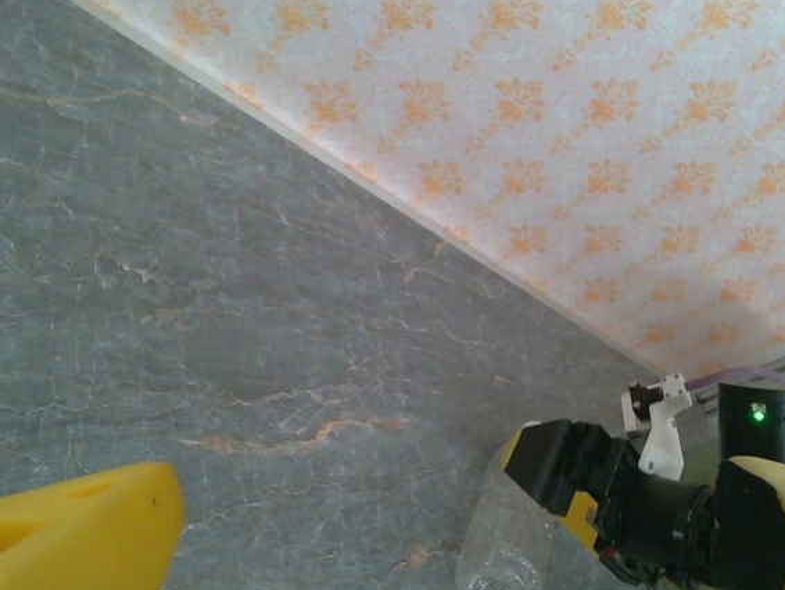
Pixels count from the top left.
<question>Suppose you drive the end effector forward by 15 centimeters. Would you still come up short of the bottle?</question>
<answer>yes</answer>
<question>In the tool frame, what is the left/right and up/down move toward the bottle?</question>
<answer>4.7 centimeters right and 29.8 centimeters down to line up with the bottle.</answer>
